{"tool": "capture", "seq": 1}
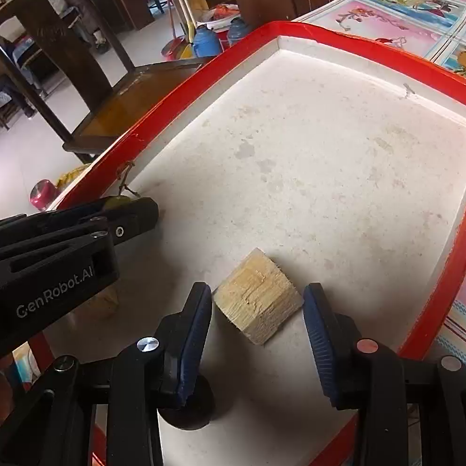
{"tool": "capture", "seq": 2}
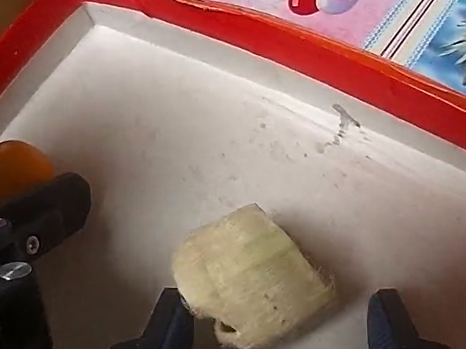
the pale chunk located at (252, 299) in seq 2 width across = 3.4 cm
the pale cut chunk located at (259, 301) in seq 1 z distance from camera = 10.8 cm
